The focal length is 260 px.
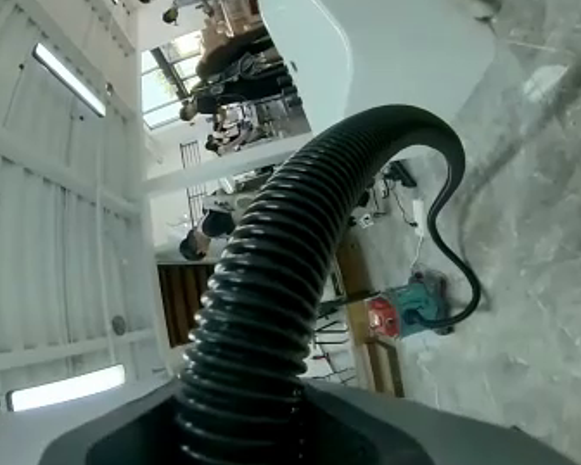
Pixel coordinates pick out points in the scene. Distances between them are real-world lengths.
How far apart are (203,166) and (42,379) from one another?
3086 millimetres

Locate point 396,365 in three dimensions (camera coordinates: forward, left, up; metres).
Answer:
(2.383, -1.087, -1.281)

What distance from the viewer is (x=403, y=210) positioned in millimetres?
1800

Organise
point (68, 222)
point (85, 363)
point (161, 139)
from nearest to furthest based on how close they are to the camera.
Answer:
1. point (85, 363)
2. point (68, 222)
3. point (161, 139)

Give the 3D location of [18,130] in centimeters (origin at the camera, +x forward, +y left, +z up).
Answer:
(149.6, 236.9, 99.2)

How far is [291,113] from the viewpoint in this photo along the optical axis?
390.2 cm

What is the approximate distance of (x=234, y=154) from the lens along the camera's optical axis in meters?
3.46

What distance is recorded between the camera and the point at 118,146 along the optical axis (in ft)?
10.96

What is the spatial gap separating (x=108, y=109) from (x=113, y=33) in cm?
182.0

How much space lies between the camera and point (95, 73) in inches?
102.54

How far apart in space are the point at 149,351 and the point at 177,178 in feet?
7.99

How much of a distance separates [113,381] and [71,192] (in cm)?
198.9

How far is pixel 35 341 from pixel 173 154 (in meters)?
4.84

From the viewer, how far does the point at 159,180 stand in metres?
3.42

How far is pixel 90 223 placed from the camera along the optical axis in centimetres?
240.1

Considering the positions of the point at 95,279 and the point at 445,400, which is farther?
the point at 95,279

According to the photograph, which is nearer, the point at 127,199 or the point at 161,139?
the point at 127,199

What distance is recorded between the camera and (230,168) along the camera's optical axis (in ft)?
11.33

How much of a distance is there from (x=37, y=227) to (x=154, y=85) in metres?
4.88

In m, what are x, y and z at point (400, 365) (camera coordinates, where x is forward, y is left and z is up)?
(2.369, -1.117, -1.275)

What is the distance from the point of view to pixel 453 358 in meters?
1.44

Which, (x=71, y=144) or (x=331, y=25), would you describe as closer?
(x=331, y=25)

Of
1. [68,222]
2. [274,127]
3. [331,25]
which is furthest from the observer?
[274,127]
